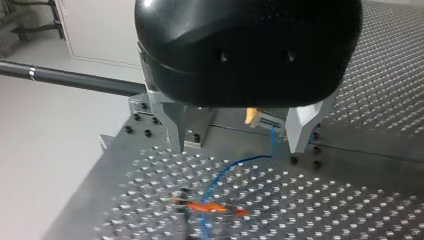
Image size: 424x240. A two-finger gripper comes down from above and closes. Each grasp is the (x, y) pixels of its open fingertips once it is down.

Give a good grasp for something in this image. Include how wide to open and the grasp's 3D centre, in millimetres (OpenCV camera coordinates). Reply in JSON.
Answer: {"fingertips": [[213, 221], [217, 199]], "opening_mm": 30, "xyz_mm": [0, 93, 348]}

